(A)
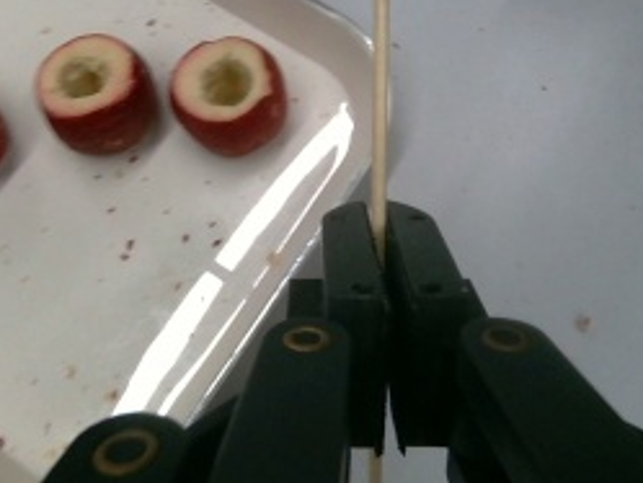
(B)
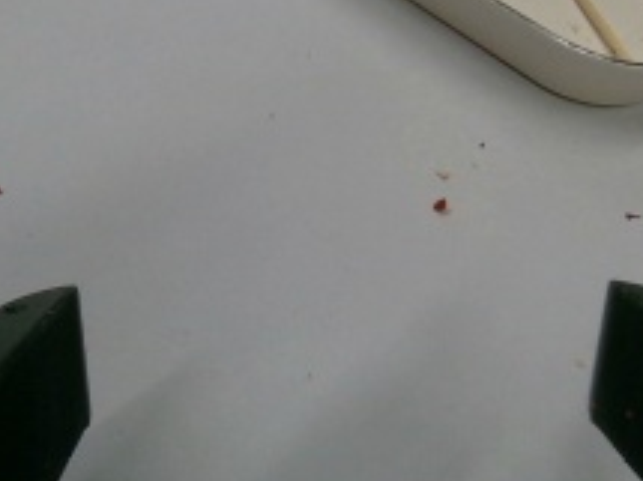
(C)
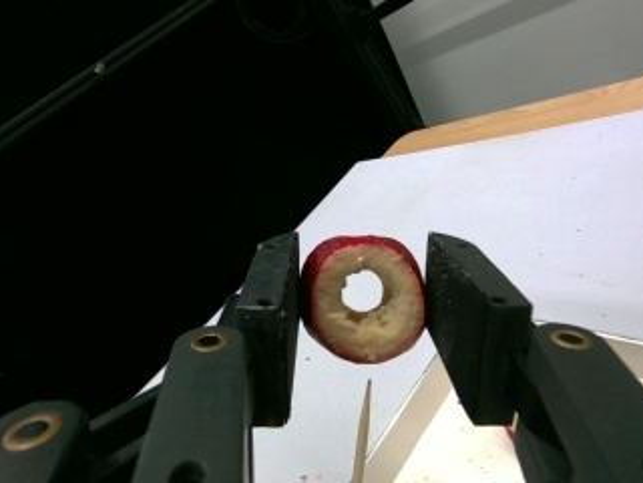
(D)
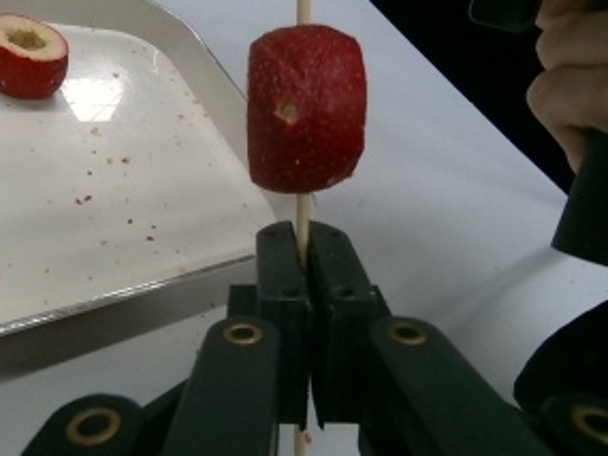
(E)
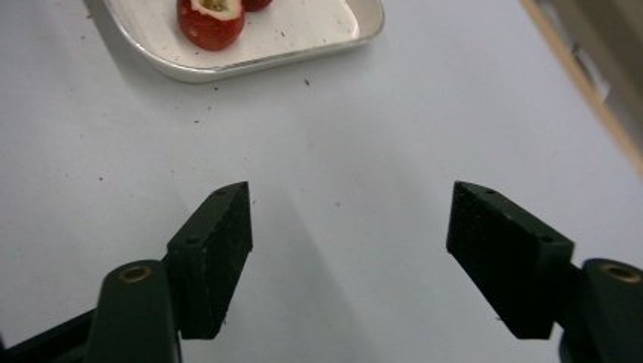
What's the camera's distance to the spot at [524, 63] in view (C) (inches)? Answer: 52.4 inches or so.
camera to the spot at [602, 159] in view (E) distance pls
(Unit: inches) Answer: 11.5 inches, roughly.
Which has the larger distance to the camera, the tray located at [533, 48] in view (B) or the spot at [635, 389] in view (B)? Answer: The tray located at [533, 48] in view (B) is more distant.
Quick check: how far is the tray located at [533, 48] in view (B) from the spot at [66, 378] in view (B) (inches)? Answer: That's roughly 5.7 inches.
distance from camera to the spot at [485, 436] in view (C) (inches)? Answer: Maybe 8.3 inches.
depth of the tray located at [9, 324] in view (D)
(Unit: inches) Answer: Somewhere near 3.6 inches.
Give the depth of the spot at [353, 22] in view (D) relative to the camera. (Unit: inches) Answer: Depth: 17.5 inches.
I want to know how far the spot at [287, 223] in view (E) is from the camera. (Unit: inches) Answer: 5.9 inches.
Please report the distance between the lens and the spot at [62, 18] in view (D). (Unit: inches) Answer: About 7.5 inches.
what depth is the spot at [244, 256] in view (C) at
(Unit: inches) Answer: Somewhere near 46.2 inches.
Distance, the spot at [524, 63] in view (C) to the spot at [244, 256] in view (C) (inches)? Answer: Estimated: 40.8 inches.
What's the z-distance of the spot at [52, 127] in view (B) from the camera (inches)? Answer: Depth: 6.0 inches.
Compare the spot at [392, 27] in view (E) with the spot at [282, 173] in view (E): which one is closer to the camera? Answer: The spot at [282, 173] in view (E) is nearer the lens.
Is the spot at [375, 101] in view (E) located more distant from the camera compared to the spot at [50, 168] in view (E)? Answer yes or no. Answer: Yes.
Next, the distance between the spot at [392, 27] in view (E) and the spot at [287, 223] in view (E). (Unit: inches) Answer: Just about 6.5 inches.
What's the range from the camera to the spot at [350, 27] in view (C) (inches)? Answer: Approximately 48.0 inches.
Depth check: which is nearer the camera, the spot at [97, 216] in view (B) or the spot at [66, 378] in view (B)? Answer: That's the spot at [66, 378] in view (B).
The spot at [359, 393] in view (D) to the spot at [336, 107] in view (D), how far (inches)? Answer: Roughly 1.8 inches in a straight line.
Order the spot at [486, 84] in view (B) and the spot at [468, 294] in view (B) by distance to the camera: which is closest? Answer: the spot at [468, 294] in view (B)
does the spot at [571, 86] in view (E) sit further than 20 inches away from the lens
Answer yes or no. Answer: No.
